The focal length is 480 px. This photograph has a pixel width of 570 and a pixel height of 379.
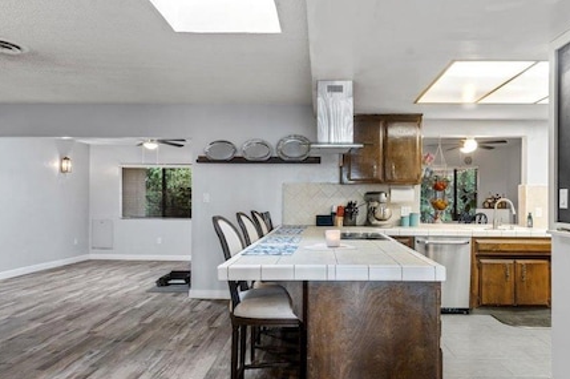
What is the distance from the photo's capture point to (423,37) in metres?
2.72

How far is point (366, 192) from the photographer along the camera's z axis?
554cm

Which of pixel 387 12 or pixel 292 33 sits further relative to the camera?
pixel 292 33

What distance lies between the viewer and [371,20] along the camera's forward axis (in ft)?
8.12

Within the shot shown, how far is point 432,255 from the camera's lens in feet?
15.7

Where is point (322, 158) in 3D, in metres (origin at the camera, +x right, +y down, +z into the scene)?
(0.43, -0.35, 5.48)

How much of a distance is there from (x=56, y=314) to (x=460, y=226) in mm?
4427

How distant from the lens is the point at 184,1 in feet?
10.4

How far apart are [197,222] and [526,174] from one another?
3.93 meters

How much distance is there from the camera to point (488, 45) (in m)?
2.83

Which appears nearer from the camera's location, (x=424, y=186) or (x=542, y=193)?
(x=542, y=193)

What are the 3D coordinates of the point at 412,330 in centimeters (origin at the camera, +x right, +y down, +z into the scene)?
(57, 63, 213)

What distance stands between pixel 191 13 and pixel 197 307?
306 centimetres

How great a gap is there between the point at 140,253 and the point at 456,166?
20.2ft

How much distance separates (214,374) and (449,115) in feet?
12.3

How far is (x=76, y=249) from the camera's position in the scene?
8760mm

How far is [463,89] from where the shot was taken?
4.17 m

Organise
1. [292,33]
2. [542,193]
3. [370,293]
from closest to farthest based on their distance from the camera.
1. [370,293]
2. [292,33]
3. [542,193]

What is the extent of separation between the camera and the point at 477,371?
124 inches

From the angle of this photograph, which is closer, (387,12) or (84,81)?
(387,12)

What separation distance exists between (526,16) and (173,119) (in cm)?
417

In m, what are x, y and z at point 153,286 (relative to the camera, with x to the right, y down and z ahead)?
(-1.70, 1.26, 6.31)

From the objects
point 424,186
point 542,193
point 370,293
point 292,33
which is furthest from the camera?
point 424,186
